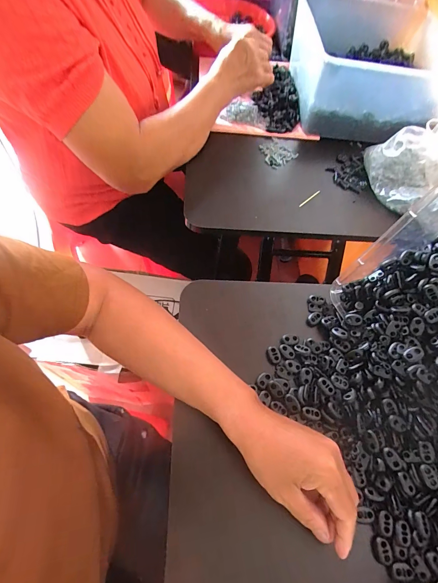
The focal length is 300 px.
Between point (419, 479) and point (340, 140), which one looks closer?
point (419, 479)

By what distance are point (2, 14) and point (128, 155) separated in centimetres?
19.8

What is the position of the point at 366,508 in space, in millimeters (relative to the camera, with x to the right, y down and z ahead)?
(148, 217, 299)

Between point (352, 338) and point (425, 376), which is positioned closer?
point (425, 376)

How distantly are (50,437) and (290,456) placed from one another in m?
0.21

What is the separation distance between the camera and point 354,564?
0.945 feet

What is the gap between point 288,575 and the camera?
0.29 metres

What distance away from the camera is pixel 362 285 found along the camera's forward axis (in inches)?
15.08

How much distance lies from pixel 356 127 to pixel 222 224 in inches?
14.19

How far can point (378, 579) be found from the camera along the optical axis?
279 mm

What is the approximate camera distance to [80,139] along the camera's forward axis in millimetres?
449

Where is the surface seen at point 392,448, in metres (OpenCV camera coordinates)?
(0.182, 0.165, 0.313)

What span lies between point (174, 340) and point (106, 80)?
388mm

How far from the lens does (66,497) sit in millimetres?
288

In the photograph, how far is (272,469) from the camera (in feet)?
0.88

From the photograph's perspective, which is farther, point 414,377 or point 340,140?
point 340,140

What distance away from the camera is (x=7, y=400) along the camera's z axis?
227mm

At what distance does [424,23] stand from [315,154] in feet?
1.30

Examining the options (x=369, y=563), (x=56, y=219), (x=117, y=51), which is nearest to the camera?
(x=369, y=563)

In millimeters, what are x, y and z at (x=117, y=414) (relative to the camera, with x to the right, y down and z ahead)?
(-150, 183, 456)

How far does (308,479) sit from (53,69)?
555 mm

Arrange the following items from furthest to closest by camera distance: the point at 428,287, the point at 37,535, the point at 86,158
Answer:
the point at 86,158, the point at 428,287, the point at 37,535

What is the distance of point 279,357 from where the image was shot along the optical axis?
1.200ft
